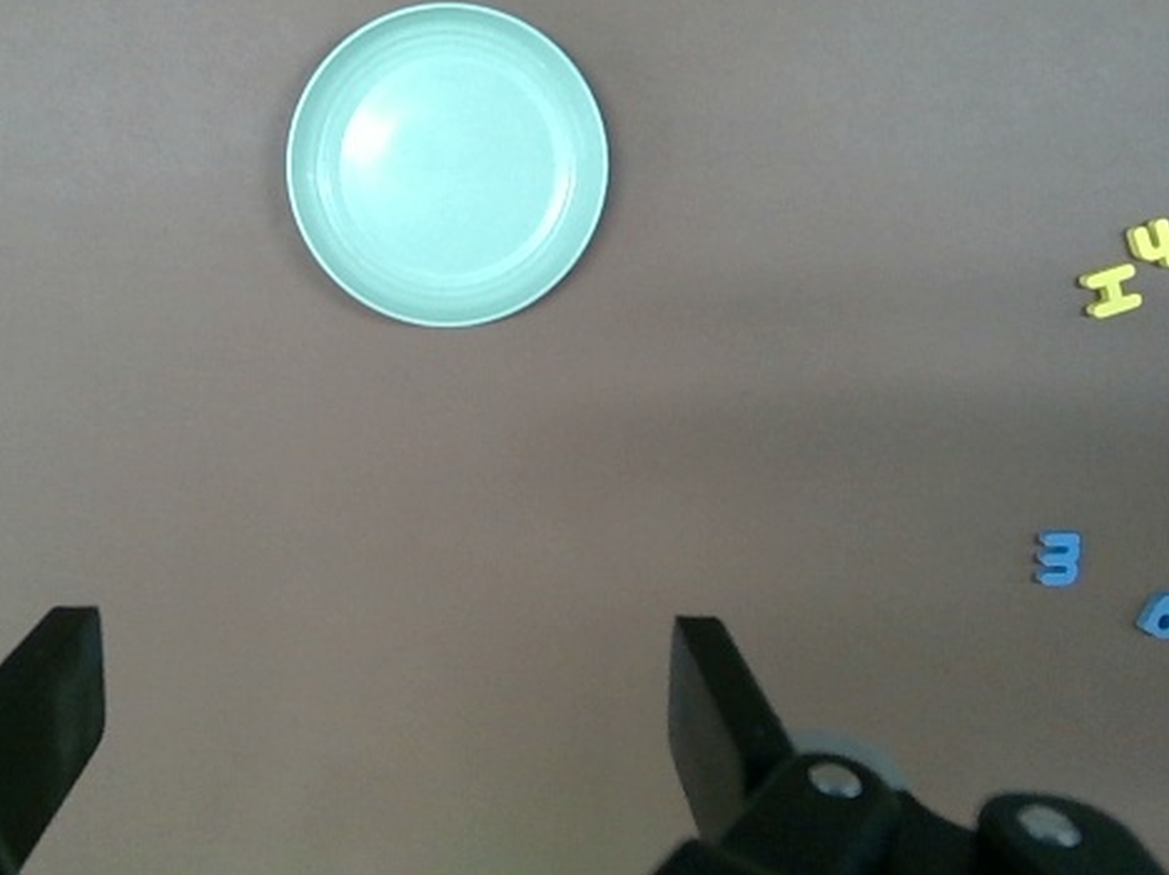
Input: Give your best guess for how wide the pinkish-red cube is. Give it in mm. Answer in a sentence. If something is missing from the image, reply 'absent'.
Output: absent
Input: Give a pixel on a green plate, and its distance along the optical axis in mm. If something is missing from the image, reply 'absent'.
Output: (x=447, y=163), 620 mm
